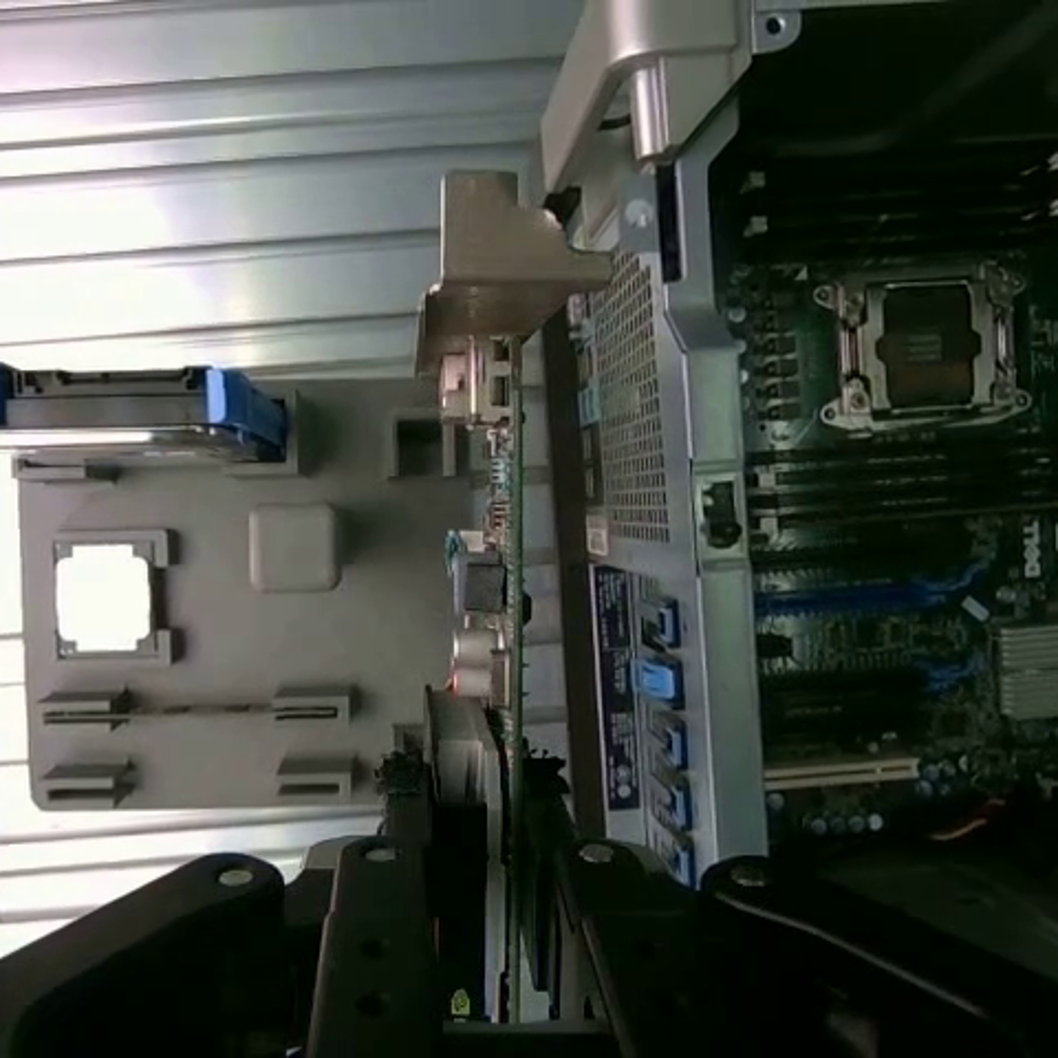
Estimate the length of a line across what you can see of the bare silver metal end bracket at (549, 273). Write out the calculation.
Real size ≈ 2.4 cm
Opposite edges: (441, 273), (609, 273)
Size in pixels = 609 − 441 = 168 px
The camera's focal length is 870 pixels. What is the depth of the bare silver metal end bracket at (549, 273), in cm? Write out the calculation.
Distance = focal length × real size ÷ size in pixels = 870 × 2.4 ÷ 168 = 12.4 cm
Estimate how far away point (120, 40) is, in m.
0.418
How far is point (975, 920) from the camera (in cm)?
34.7
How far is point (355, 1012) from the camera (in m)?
0.075
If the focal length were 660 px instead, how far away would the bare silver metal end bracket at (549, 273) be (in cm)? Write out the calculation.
Distance = focal length × real size ÷ size in pixels = 660 × 2.4 ÷ 168 = 9.4 cm
